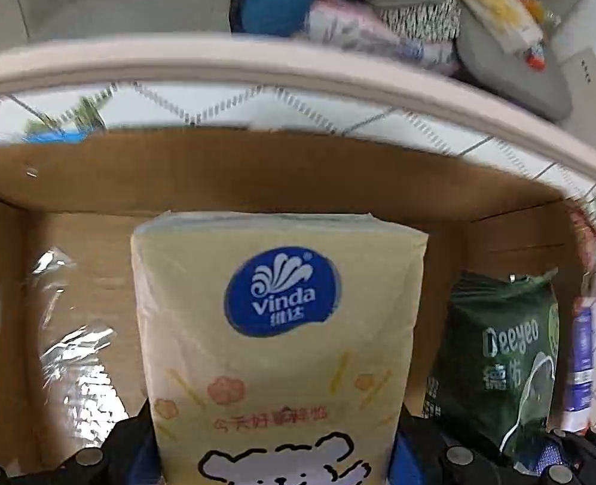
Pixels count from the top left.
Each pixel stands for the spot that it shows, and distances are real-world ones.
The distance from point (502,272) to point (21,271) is 32.5 centimeters.
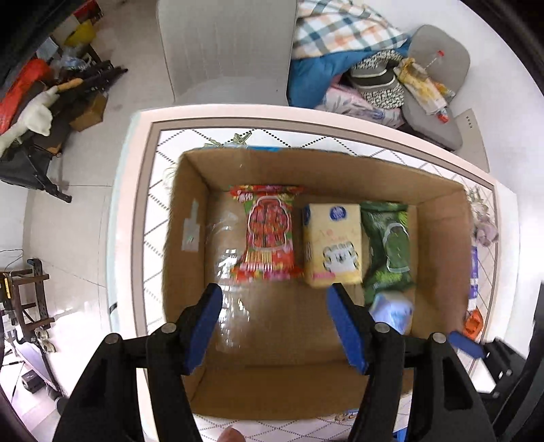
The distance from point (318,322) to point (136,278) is 26.7 centimeters.
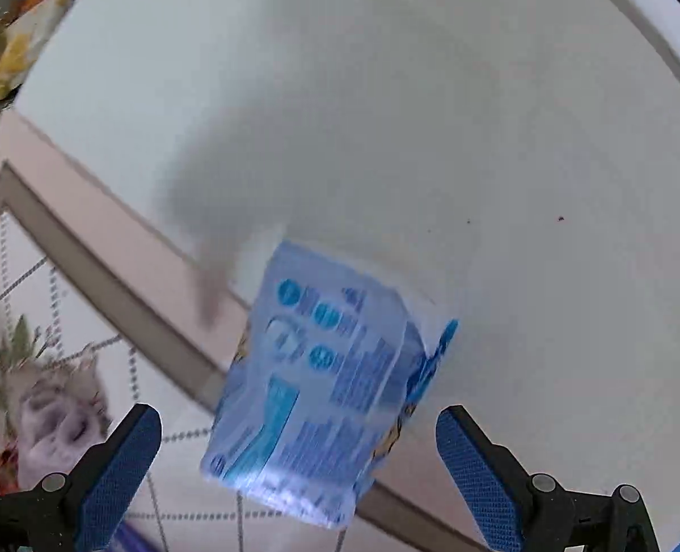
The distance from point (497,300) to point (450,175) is 5.1 centimeters.
